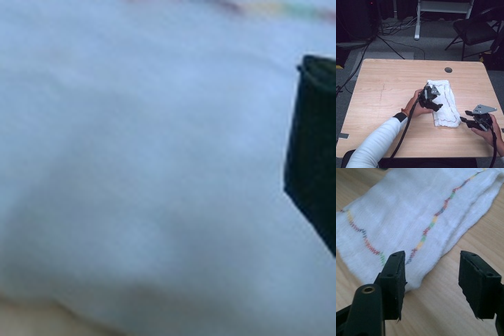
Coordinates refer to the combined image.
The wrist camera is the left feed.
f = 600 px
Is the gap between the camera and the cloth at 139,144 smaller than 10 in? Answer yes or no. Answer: Yes
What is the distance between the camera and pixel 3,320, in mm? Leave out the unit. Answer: 138
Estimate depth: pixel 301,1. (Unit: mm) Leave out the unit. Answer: 181
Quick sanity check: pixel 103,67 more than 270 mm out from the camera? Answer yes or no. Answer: No
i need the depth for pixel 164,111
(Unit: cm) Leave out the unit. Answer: 15.9
